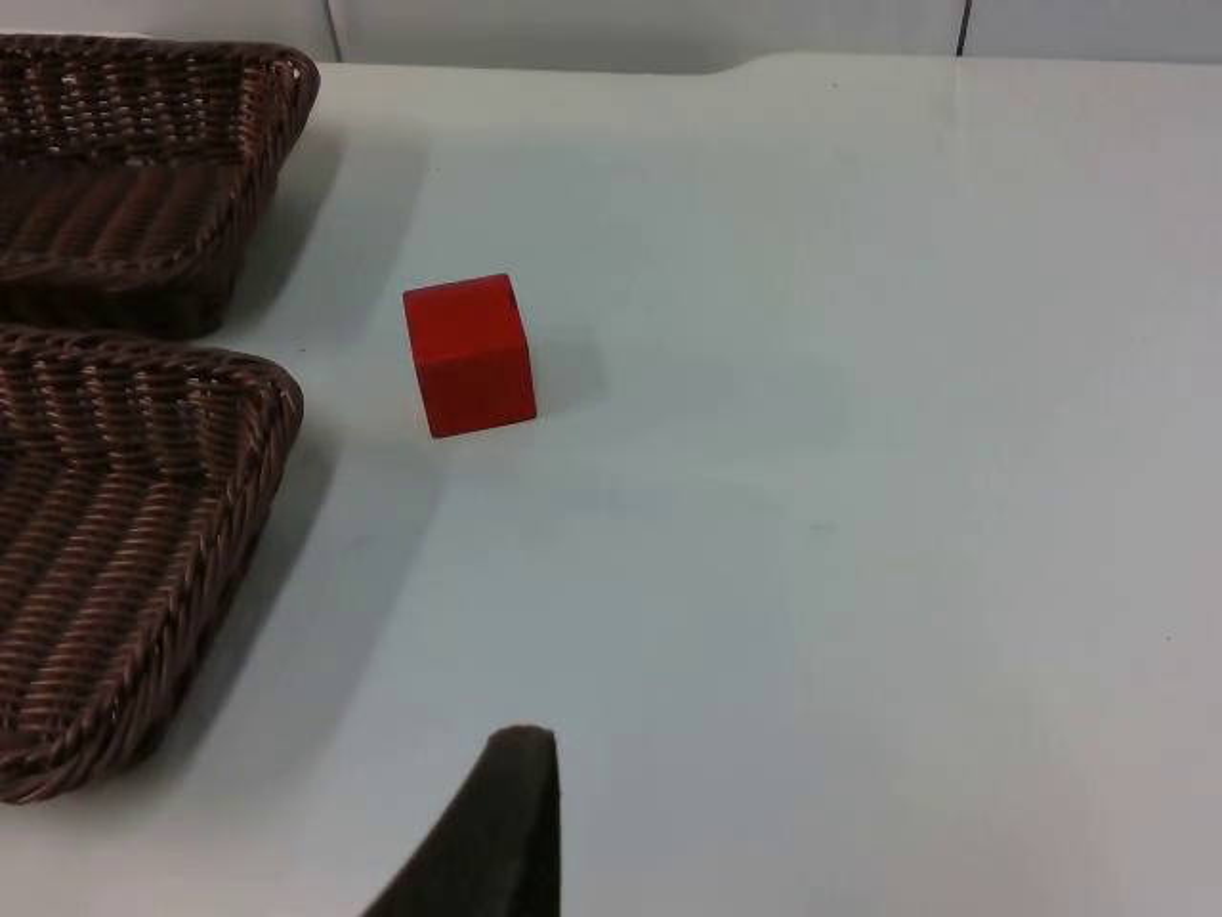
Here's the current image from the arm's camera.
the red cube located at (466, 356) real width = 4.9 centimetres
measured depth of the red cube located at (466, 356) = 49.6 centimetres
